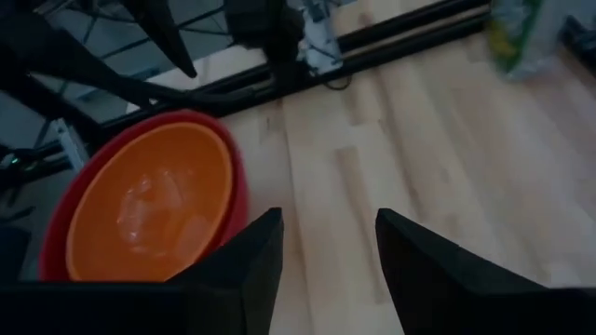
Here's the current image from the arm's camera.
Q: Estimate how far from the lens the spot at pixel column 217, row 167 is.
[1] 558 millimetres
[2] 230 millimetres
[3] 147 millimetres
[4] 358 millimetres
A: [4] 358 millimetres
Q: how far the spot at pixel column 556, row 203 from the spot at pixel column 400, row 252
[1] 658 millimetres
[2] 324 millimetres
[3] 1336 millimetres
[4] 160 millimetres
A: [2] 324 millimetres
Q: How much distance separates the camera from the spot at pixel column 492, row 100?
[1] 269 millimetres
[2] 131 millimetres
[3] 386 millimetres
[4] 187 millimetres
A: [3] 386 millimetres
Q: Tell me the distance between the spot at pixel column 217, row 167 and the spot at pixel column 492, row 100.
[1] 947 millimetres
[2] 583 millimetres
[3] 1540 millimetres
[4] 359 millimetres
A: [4] 359 millimetres
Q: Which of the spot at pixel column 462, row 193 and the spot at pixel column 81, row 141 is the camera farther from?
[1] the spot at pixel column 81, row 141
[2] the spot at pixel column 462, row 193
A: [1] the spot at pixel column 81, row 141
